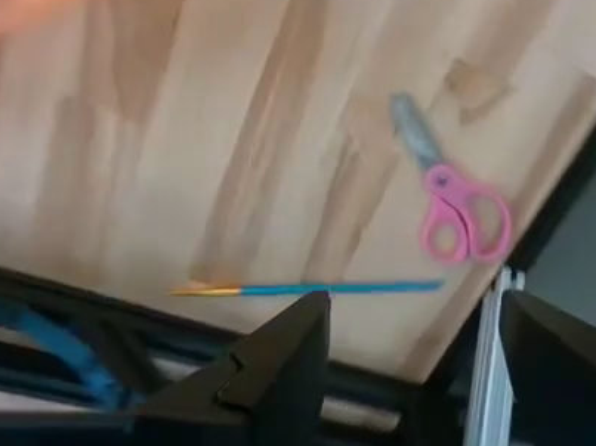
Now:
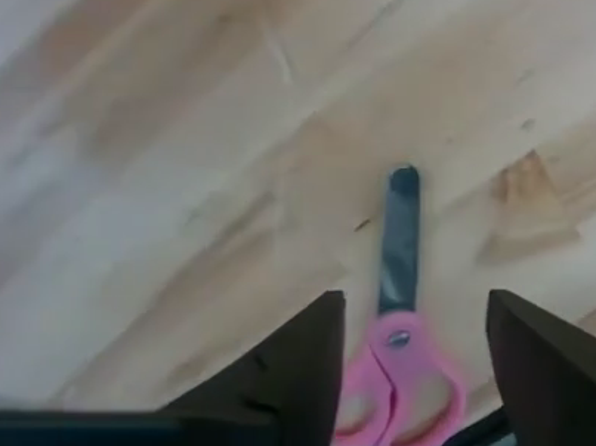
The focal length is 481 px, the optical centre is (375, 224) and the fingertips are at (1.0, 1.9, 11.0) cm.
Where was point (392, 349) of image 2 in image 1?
[440, 184]
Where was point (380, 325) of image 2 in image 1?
[429, 175]
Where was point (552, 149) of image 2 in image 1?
[464, 53]
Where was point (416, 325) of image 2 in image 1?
[444, 165]
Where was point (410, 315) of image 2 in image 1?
[441, 166]
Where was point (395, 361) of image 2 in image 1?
[446, 191]
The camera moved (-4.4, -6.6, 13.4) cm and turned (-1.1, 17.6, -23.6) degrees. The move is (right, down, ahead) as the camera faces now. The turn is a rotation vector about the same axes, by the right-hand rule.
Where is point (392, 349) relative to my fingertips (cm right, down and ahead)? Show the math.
Same point in image 1: (440, 184)
Lens distortion: small
Without the rotation = (440, 184) rotated by (1.1, -17.6, 23.6) degrees = (308, 174)
Shift in y = 174 - 349 = -175 px
Pixels from centre = 174 - 224 = -50 px
Depth = (focal length · move down - pixels from centre · move ahead) / shift = (481 · (-6.6) - (-50) · 13.4) / (-175) = (-3174.6 - (-670)) / (-175) = -2504.6 / (-175) = 14.3 cm
Right of the camera = (x - centre x) · depth / focal length = (392 - 375) · 14.3 / 481 = 0.5 cm
Down from the camera = (y - centre y) · depth / focal length = (349 - 224) · 14.3 / 481 = 3.7 cm
Offset = (right, down, depth) - fingertips = (0.5, 3.7, 14.3) - (1.0, 1.9, 11.0) = (-0.5, 1.8, 3.3) cm
If I closed now, would that point be between the fingertips? no
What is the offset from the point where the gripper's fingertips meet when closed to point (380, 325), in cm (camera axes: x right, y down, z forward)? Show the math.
Same point in image 1: (429, 175)
Lens distortion: small
Without the rotation = (429, 175) rotated by (1.1, -17.6, 23.6) degrees = (301, 161)
Shift in y = 161 - 325 = -164 px
Pixels from centre = 161 - 224 = -63 px
Depth = (focal length · move down - pixels from centre · move ahead) / shift = (481 · (-6.6) - (-63) · 13.4) / (-164) = (-3174.6 - (-844.2)) / (-164) = -2330.4 / (-164) = 14.2 cm
Right of the camera = (x - centre x) · depth / focal length = (380 - 375) · 14.2 / 481 = 0.1 cm
Down from the camera = (y - centre y) · depth / focal length = (325 - 224) · 14.2 / 481 = 3.0 cm
Offset = (right, down, depth) - fingertips = (0.1, 3.0, 14.2) - (1.0, 1.9, 11.0) = (-0.9, 1.1, 3.2) cm
If I closed now, would that point be between the fingertips? no
